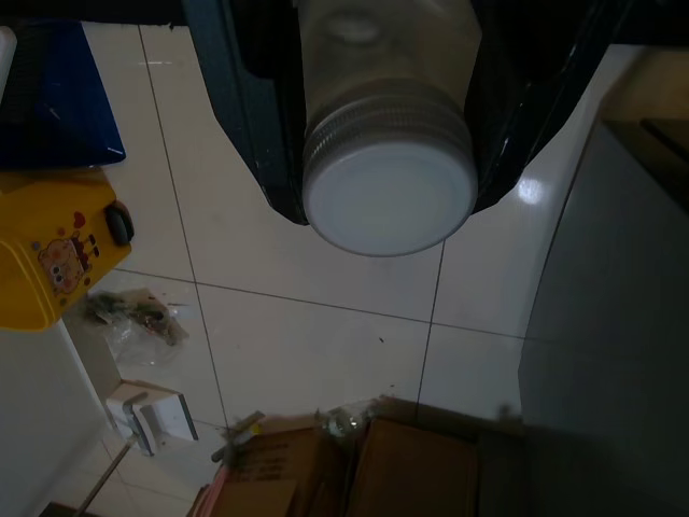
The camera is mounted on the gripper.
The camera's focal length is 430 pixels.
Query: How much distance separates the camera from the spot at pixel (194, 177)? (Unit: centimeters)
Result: 92.1
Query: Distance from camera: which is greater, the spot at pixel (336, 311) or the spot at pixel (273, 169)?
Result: spot at pixel (336, 311)
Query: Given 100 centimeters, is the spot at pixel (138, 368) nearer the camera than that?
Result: No
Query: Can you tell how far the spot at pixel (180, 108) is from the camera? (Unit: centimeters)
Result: 84.6
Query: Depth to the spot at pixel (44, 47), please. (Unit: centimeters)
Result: 82.0
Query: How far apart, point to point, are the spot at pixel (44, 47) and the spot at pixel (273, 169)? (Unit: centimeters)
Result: 102.5
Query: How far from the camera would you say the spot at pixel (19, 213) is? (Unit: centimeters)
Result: 84.0
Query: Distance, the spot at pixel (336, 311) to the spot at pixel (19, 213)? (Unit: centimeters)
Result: 68.9
